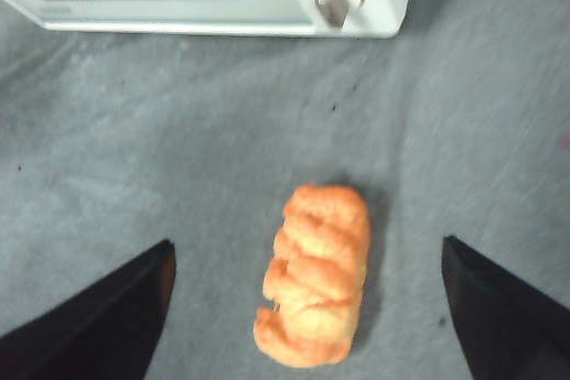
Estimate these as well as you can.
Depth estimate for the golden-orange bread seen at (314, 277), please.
Roughly 281mm
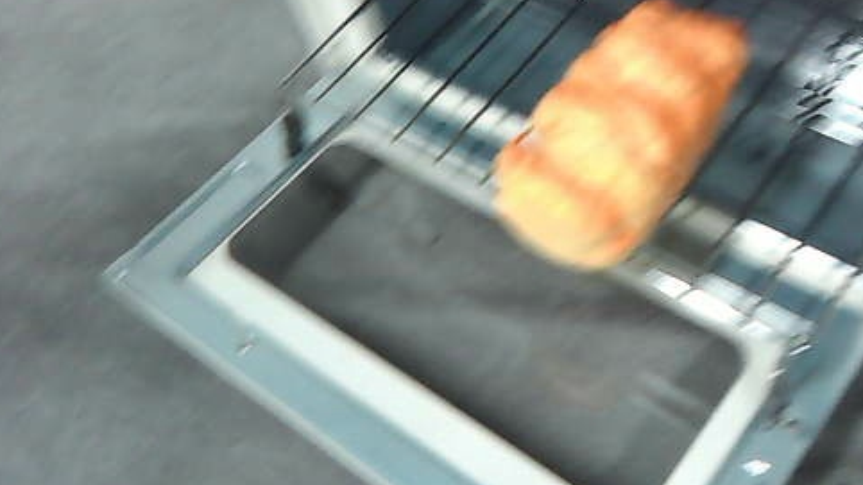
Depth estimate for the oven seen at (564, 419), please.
Roughly 345mm
